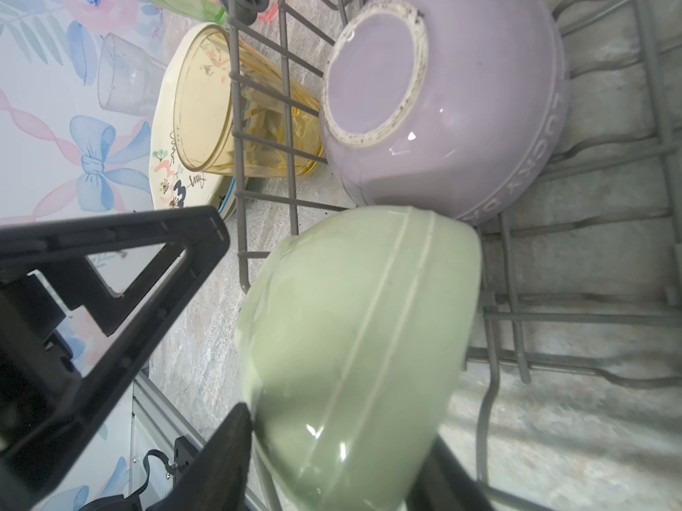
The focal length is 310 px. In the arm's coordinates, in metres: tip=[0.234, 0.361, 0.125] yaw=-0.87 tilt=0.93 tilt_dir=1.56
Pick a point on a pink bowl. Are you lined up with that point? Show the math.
Pink bowl: at (446, 98)
Spot straight below the gripper: (321, 421)
Error right in the image ~ 0.027 m
Error up in the image ~ 0.099 m
Image right, in the arm's axes = (cos(yaw), sin(yaw)) = (cos(-0.87), sin(-0.87)) = (0.645, -0.764)
Image up, in the arm's axes = (-sin(yaw), cos(yaw)) = (0.764, 0.645)
Move = error right * image right + error up * image up = 0.027 * (0.645, -0.764) + 0.099 * (0.764, 0.645) = (0.093, 0.043) m
Target = tip + move = (0.234, 0.361) + (0.093, 0.043) = (0.327, 0.404) m
Length of the move = sqrt(0.093**2 + 0.043**2) = 0.102 m
Lined up (within 0.02 m)? 0.102 >= 0.02, so no
